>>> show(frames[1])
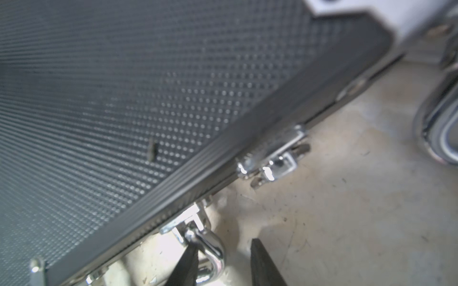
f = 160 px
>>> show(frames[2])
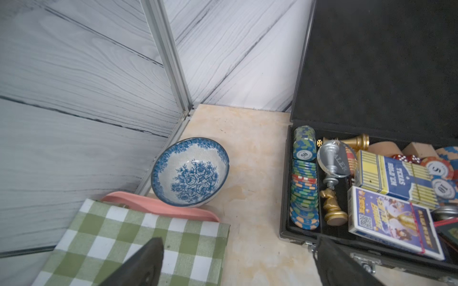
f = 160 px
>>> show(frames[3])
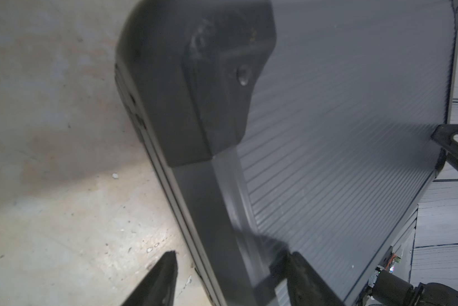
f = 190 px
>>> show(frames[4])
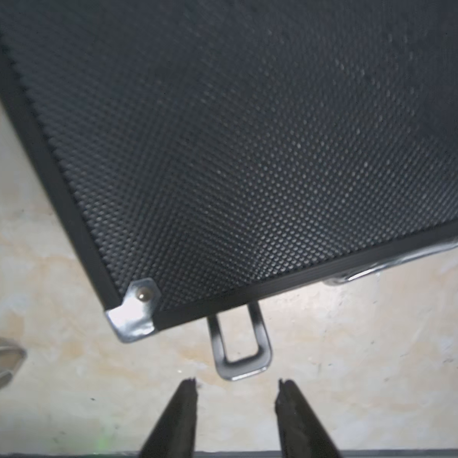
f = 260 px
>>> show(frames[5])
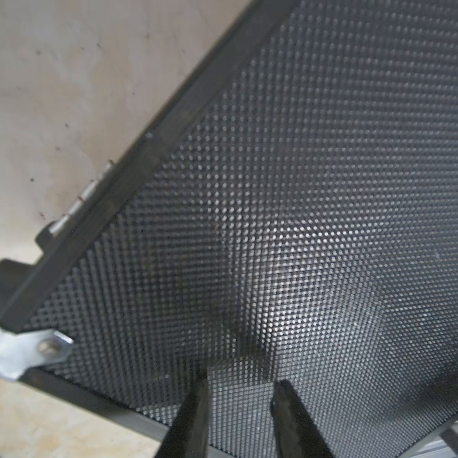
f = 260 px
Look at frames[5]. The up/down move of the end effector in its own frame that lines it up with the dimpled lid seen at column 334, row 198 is 6.4 cm up.
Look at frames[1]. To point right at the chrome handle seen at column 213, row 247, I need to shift 0.8 cm left and 0.4 cm down.
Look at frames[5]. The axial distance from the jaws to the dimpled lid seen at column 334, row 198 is 0.7 cm.
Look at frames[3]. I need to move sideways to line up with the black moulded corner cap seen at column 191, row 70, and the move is 0.8 cm left.
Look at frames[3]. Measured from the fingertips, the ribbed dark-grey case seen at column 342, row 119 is 9.4 cm away.
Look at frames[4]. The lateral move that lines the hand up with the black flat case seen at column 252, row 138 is 0.9 cm right.
